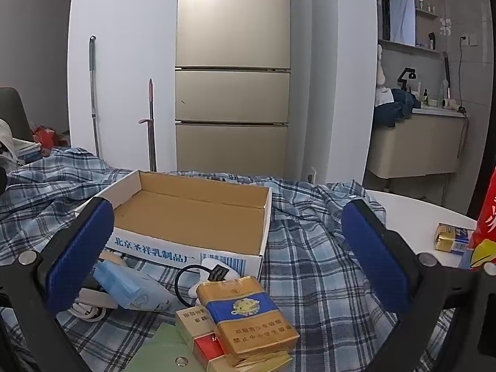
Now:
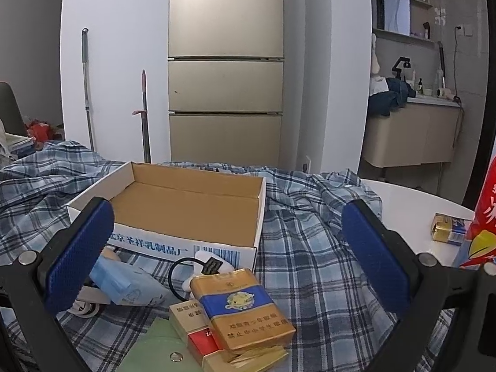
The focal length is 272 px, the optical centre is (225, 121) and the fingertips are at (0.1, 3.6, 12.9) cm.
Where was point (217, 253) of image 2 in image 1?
[224, 261]
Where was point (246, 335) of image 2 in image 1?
[251, 340]
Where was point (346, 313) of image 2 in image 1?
[349, 320]
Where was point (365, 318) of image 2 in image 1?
[368, 325]
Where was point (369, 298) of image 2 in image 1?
[372, 306]
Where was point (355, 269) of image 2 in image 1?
[358, 278]
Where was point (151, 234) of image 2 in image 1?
[158, 242]
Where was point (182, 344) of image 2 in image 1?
[188, 348]
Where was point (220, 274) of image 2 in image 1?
[226, 281]
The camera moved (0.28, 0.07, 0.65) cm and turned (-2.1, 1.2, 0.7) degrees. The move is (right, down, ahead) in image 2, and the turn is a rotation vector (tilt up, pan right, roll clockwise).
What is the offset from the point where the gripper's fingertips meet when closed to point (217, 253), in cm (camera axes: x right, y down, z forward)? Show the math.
In image 1: (224, 261)
Lens distortion: too large to triangulate
Depth ≈ 25.5 cm
Right of the camera ≈ -0.8 cm
Down from the camera ≈ 13.5 cm
From the fingertips = (right, down, depth) - fingertips = (-0.8, 13.5, 25.5) - (0.1, 3.6, 12.9) = (-0.9, 9.9, 12.6) cm
Between the fingers? no
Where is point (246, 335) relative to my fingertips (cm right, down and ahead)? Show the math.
In image 1: (251, 340)
Lens distortion: too large to triangulate
Depth ≈ 14.2 cm
Right of the camera ≈ 1.4 cm
Down from the camera ≈ 14.5 cm
From the fingertips = (right, down, depth) - fingertips = (1.4, 14.5, 14.2) - (0.1, 3.6, 12.9) = (1.3, 10.9, 1.3) cm
Between the fingers? no
